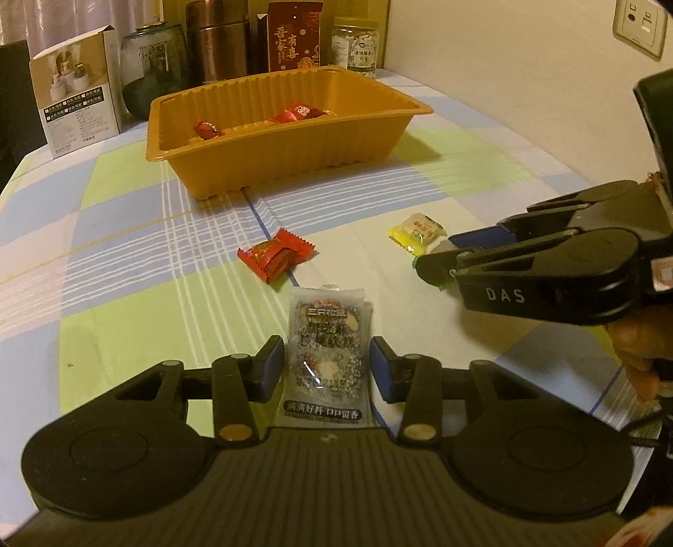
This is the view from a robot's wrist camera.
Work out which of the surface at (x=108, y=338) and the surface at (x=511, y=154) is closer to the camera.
The surface at (x=108, y=338) is the nearer one.
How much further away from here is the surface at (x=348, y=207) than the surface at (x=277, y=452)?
20.7 cm.
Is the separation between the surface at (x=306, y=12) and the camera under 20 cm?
No.
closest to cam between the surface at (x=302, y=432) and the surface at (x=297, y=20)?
Closer: the surface at (x=302, y=432)
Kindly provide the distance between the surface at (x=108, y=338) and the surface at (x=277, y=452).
Roughly 17.0 cm.
